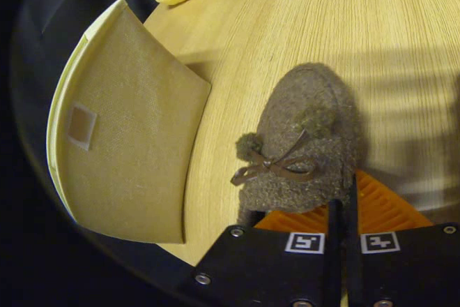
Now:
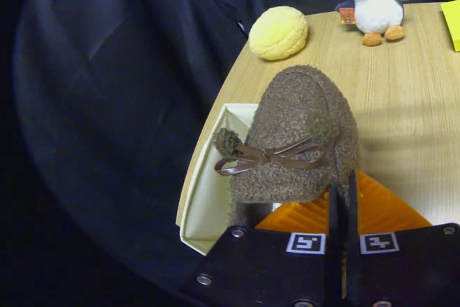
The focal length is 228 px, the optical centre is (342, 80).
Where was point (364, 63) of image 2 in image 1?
out of view
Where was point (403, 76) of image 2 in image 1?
out of view
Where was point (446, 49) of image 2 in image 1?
out of view
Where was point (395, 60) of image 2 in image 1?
out of view
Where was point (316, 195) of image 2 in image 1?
on the gripper
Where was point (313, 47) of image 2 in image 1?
out of view
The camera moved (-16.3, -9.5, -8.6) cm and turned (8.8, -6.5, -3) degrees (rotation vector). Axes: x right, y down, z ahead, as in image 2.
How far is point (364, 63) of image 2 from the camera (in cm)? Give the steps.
In image 1: out of view, so can't triangulate
Estimated depth ≈ 50.7 cm
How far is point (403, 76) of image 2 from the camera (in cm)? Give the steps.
In image 1: out of view, so can't triangulate
Estimated depth ≈ 46.0 cm
